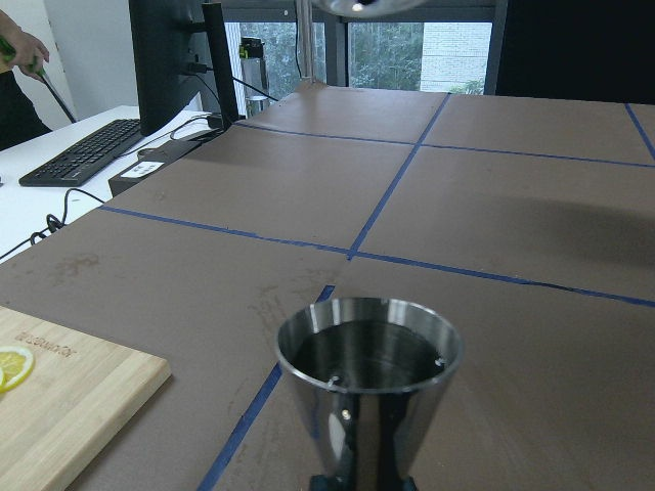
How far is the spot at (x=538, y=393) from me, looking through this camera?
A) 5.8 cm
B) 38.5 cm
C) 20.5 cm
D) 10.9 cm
B
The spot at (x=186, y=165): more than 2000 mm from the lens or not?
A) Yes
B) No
B
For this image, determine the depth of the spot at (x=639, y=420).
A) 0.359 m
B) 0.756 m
A
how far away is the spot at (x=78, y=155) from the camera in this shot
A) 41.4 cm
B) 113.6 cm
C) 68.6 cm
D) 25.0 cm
B
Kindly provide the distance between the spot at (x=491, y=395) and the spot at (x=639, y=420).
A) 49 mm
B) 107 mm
B
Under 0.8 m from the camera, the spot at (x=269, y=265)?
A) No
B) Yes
B
